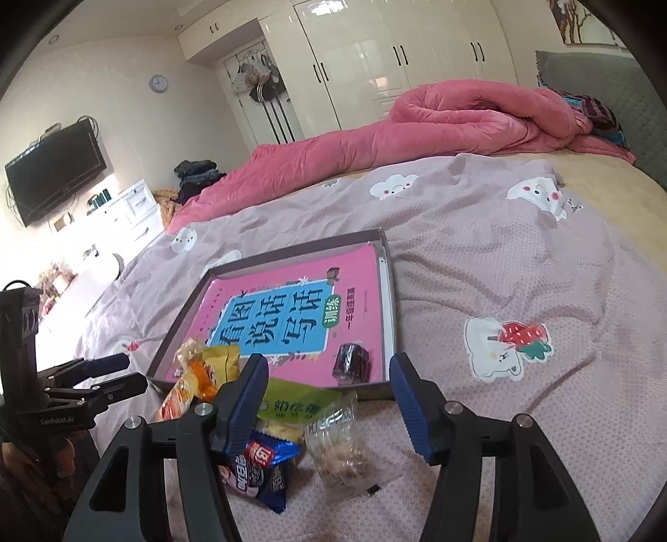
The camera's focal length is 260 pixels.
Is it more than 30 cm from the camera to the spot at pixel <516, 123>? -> yes
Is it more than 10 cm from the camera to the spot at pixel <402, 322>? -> yes
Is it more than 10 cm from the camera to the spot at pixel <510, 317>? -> yes
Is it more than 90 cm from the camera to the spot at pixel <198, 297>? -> no
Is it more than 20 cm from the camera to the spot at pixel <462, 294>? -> yes
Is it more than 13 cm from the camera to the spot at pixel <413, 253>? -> yes
